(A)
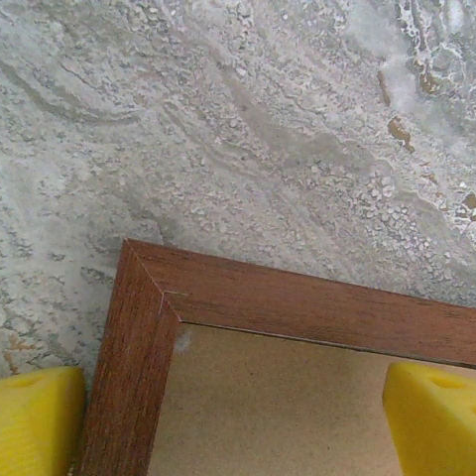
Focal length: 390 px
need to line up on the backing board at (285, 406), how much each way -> Right: 0.5 in, down: 0.3 in
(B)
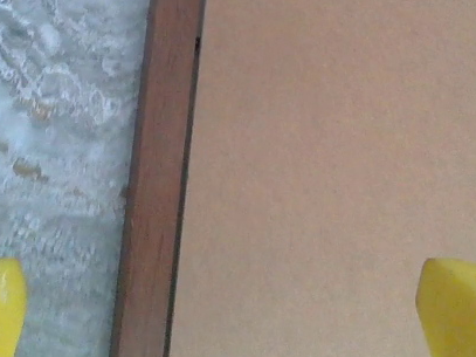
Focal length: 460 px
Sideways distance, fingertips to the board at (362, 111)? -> Right: 2.2 in
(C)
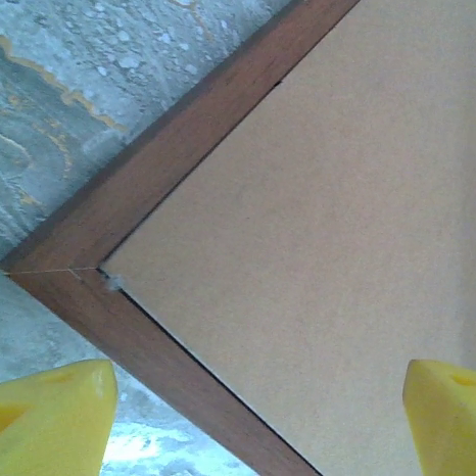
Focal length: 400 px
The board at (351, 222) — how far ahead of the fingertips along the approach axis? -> Around 4.0 in
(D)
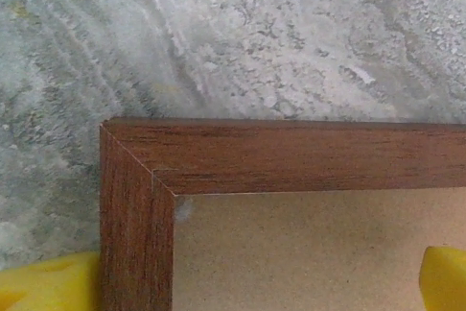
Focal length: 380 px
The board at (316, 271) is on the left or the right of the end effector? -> Right
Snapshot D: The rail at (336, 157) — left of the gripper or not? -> Nope
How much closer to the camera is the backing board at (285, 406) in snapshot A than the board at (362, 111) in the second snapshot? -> 3.4 in
